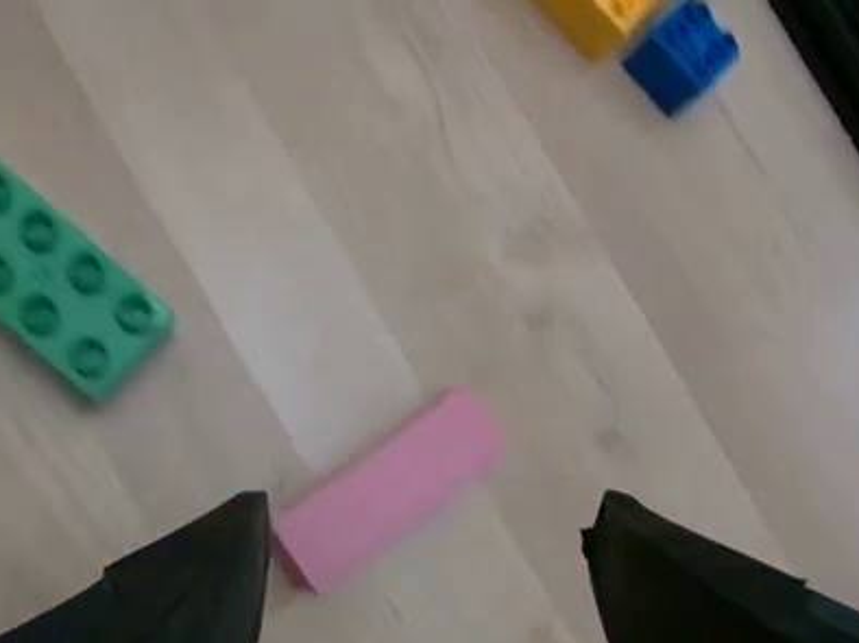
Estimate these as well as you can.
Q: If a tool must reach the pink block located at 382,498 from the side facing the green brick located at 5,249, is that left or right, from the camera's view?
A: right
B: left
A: B
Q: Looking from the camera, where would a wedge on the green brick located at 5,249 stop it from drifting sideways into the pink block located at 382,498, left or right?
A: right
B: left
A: A
